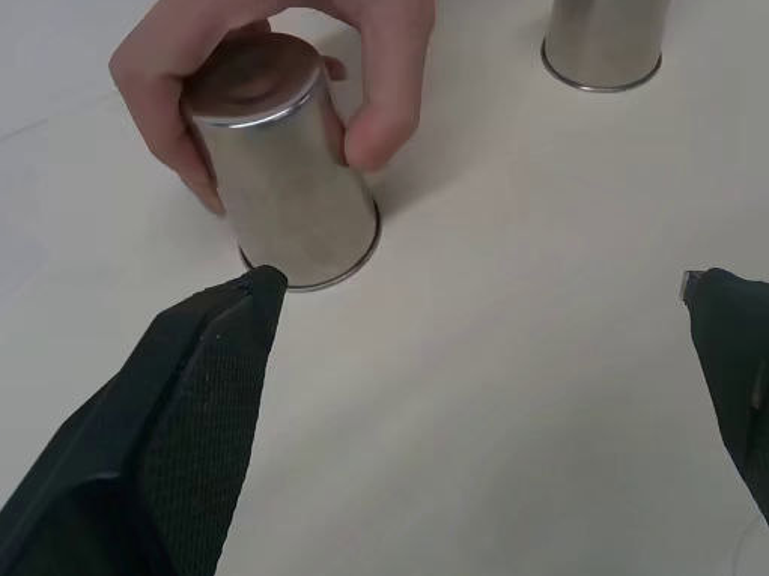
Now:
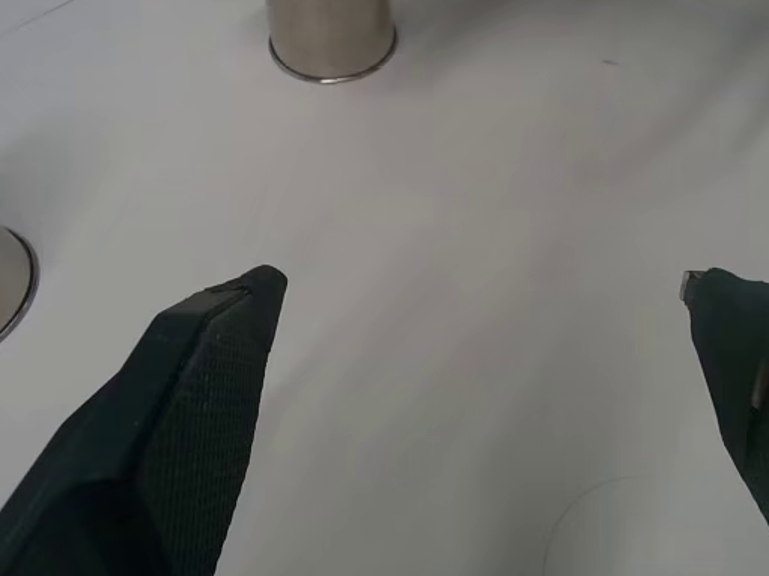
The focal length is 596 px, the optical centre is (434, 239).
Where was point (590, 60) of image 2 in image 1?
out of view
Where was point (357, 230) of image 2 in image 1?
[584, 221]
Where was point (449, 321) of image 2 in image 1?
[661, 317]
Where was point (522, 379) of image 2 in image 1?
hidden
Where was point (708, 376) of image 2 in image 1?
on the gripper
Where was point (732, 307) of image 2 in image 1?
on the gripper
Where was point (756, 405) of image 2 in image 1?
on the gripper
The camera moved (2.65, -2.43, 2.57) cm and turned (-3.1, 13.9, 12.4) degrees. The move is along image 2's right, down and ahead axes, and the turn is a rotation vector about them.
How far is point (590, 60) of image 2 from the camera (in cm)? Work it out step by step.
In image 1: out of view, so can't triangulate
Depth by eye ≈ 27.5 cm
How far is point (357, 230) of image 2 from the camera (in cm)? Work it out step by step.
In image 1: (584, 221)
Lens distortion: small
With the camera's turn undone = (584, 221) rotated by (3.1, -13.9, -12.4) degrees = (427, 174)
Parallax in x = 427 - 357 = 70 px
Pixels from centre = 427 - 434 = -7 px
Depth = (focal length · move right - pixels from centre · move ahead) / parallax = (596 · 2.65 - (-7) · 2.57) / 70 = (1579.4 - (-17.99)) / 70 = 1597.39 / 70 = 22.8 cm
